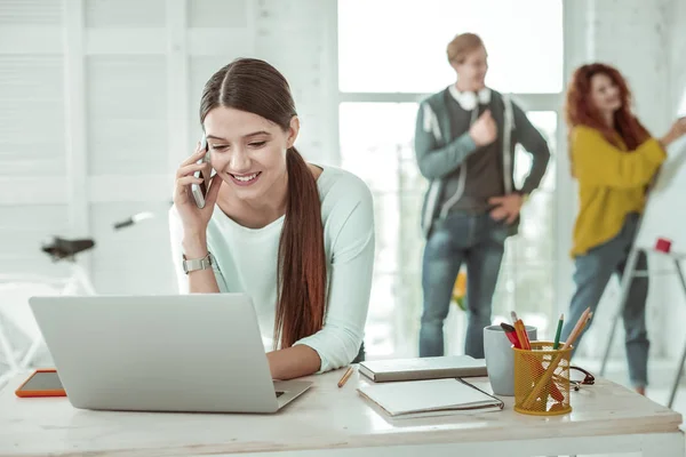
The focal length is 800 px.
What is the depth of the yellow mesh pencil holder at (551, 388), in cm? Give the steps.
Edge pixels: (542, 341), (542, 415)
Real size parallel to the image plane ≈ 10.0 cm
Size in the image = 415 - 341 = 74 px
Depth = focal length × real size / size in the image = 800 × 10.0 / 74 = 108.1 cm
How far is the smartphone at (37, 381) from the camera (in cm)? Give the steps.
Edge pixels: (15, 393), (65, 392)
Real size parallel to the image plane ≈ 7.8 cm
Size in the image = √((65 - 15)² + (393 - 392)²) = 50 px
Depth = focal length × real size / size in the image = 800 × 7.8 / 50 = 124.8 cm
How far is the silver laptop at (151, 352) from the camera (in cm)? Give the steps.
Edge pixels: (60, 380), (310, 382)
Real size parallel to the image plane ≈ 33.1 cm
Size in the image = √((310 - 60)² + (382 - 380)²) = 250 px
Depth = focal length × real size / size in the image = 800 × 33.1 / 250 = 105.9 cm
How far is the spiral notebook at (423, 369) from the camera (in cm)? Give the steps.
Edge pixels: (360, 372), (486, 365)
Real size parallel to the image plane ≈ 20.2 cm
Size in the image = √((486 - 360)² + (372 - 365)²) = 126 px
Depth = focal length × real size / size in the image = 800 × 20.2 / 126 = 128.3 cm
